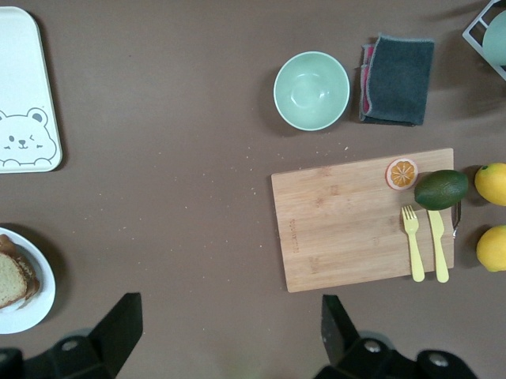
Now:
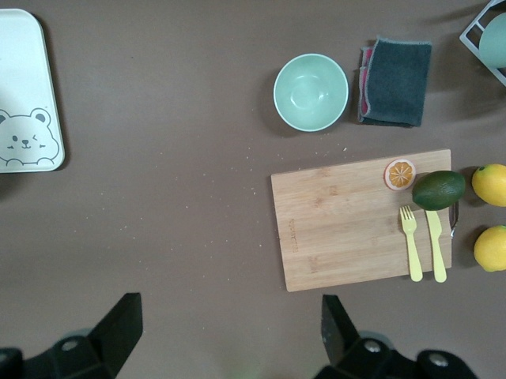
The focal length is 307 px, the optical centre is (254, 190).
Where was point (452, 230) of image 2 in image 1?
[454, 229]
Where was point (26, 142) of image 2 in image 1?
[23, 142]
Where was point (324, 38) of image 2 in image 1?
[325, 35]
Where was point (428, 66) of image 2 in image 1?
[431, 64]
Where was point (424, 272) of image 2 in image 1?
[426, 273]
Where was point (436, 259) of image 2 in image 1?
[438, 259]
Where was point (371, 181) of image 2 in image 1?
[373, 181]
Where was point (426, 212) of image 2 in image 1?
[428, 212]
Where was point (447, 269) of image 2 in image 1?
[450, 269]
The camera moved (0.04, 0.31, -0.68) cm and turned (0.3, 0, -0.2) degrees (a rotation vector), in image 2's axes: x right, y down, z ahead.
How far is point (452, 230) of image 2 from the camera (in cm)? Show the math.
Same point in image 1: (454, 229)
Lens distortion: small
Corrected for the turn = (454, 229) rotated by (-0.3, 0, 0.2) degrees = (454, 231)
Disparity in x = 454 − 452 = 2 px, too small to triangulate
Depth by eye ≈ 58.8 cm
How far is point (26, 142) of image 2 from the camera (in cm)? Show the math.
Same point in image 1: (23, 142)
Lens distortion: small
Corrected for the turn = (23, 142) rotated by (-0.3, 0, 0.2) degrees = (23, 143)
Disparity in x = 23 − 26 = -3 px, too small to triangulate
Depth by eye ≈ 55.0 cm
